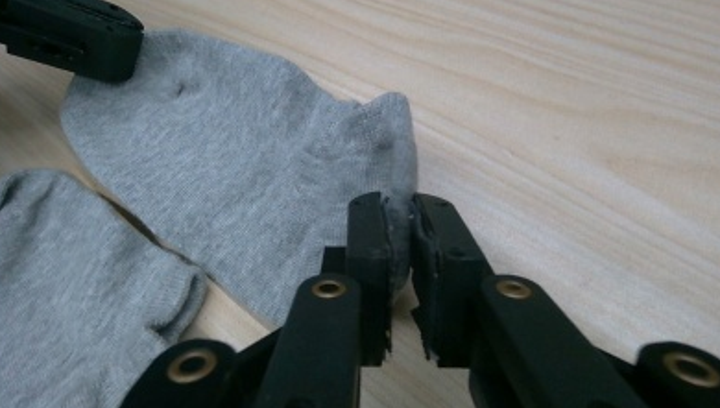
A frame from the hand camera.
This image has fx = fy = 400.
(1) Let me know the depth of the raised cuff at 388,133.
[A] 4.2in
[B] 2.1in
Solution: A
(2) The point at 610,198 or the point at 628,359, farther from camera?
[A] the point at 610,198
[B] the point at 628,359
Solution: A
(3) Tell me the distance from the camera to the point at 185,6.
[A] 12.9in
[B] 4.9in
[C] 21.0in
[D] 8.0in
Solution: D
(4) Depth of the point at 691,39 from the viewer?
[A] 1.3in
[B] 12.5in
[C] 2.7in
[D] 5.8in
Solution: D
(5) The point at 647,96 farther than the point at 674,285 by?
[A] 1.6in
[B] 1.1in
Solution: B
(6) How far are the point at 647,96 and the raised cuff at 388,133 from each other?
[A] 4.0in
[B] 1.8in
Solution: A
(7) So how far away from us is the point at 394,316 in this picture?
[A] 4.5in
[B] 7.3in
[C] 1.7in
[D] 2.8in
Solution: A
(8) What is the distance between the point at 628,359 and the point at 674,285, measured point to point?
[A] 0.5in
[B] 1.0in
Solution: B
